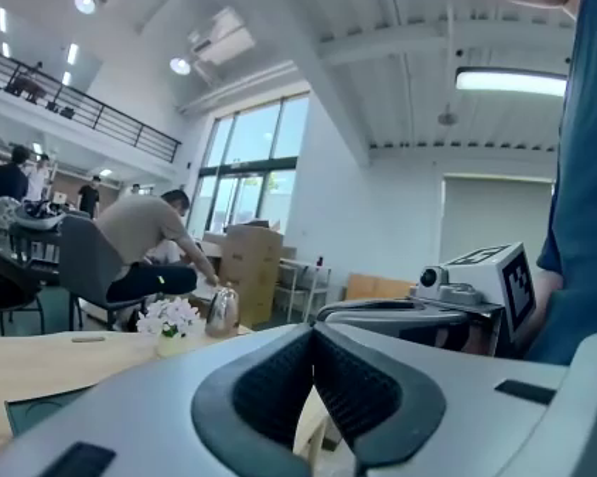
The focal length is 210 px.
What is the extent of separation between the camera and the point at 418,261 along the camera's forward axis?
8.785 ft

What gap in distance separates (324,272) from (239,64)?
4.881m

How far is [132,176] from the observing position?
4.862m

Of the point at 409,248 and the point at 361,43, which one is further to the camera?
the point at 409,248

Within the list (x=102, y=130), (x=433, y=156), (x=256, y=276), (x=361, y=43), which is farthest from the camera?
(x=102, y=130)

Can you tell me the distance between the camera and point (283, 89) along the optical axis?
3.971 m

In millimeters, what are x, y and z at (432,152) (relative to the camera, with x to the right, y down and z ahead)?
(1925, -1195, 2661)

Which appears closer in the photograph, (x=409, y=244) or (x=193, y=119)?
(x=409, y=244)

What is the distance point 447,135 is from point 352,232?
1.865 metres

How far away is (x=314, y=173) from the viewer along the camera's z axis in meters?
3.493

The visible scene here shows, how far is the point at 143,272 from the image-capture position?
1031 mm

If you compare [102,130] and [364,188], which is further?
[102,130]

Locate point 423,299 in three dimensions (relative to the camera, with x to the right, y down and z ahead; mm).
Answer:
(114, 57, 181)

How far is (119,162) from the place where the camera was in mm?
4120

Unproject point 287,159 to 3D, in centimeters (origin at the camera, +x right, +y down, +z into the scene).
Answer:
(-19.8, -154.7, 399.8)

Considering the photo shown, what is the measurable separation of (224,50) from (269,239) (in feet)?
14.529

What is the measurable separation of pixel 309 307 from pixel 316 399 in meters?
2.290

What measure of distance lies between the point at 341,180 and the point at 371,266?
1.389 meters

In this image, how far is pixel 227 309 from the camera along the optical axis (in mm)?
915

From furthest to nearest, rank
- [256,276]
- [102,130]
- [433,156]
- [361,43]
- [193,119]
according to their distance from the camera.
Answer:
[193,119]
[102,130]
[433,156]
[256,276]
[361,43]

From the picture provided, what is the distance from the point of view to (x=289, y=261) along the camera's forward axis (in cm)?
293.1

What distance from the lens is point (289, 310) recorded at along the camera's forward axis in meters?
2.799

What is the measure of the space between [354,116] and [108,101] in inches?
221.03
